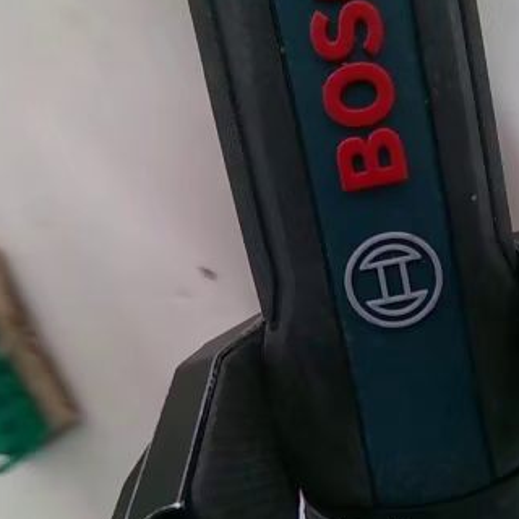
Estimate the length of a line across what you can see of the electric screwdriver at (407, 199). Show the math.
Actual size ≈ 3.2 cm
Opposite edges: (244, 232), (503, 180)
Size in the image = √((503 − 244)² + (232 − 180)²) = 264 px
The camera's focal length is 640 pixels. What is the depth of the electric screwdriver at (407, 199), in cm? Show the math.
Distance = focal length × actual size / size in the image = 640 × 3.2 / 264 = 7.8 cm
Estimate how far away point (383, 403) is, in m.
0.079
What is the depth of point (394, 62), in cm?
7.1
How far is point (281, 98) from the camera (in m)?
0.072
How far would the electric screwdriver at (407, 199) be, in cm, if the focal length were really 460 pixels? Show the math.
Distance = focal length × actual size / size in the image = 460 × 3.2 / 264 = 5.6 cm
